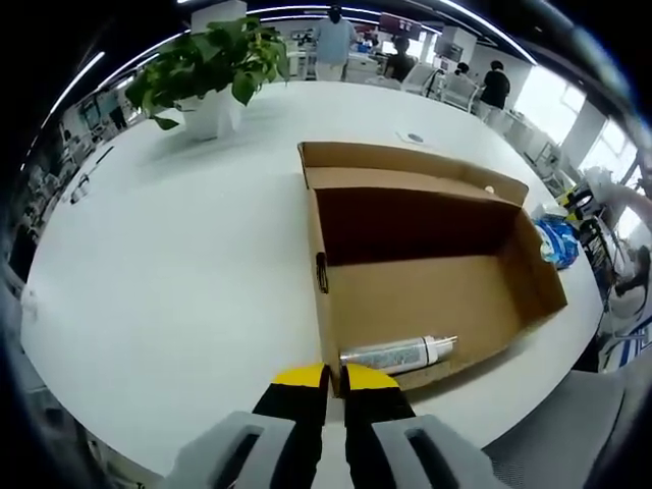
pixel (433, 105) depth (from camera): 67.8 cm
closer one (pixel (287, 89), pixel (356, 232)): pixel (356, 232)
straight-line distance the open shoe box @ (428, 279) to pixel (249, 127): 48.7 cm
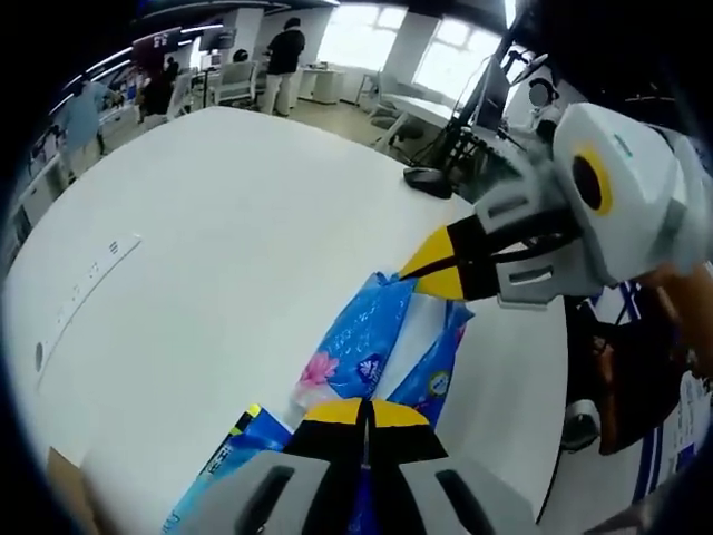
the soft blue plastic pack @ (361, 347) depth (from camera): 14.0 cm
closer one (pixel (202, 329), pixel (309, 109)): pixel (202, 329)
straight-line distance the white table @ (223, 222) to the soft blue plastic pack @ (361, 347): 21.4 cm
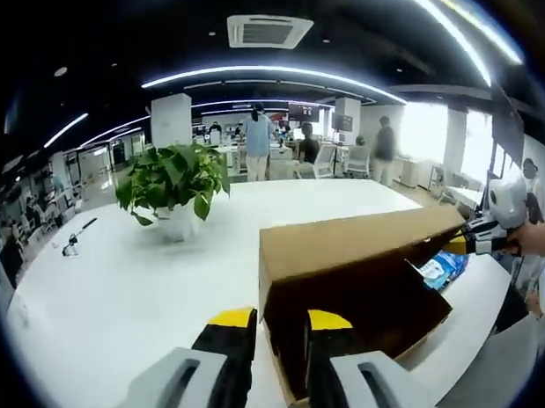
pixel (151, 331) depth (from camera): 23.3 cm
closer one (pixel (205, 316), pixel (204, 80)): pixel (205, 316)
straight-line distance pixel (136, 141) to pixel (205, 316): 624.9 cm
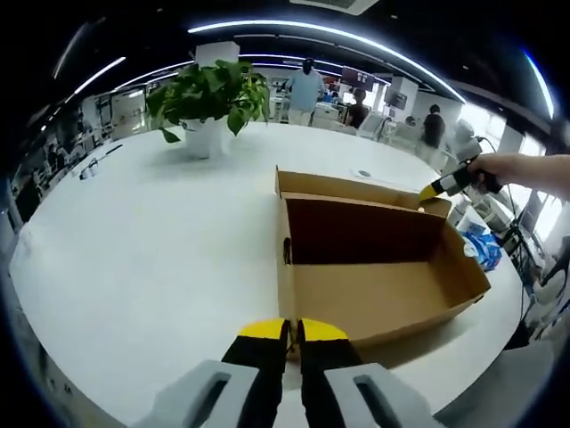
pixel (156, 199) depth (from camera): 32.0 cm
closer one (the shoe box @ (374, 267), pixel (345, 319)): pixel (345, 319)
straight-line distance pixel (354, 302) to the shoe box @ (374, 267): 7.5 cm
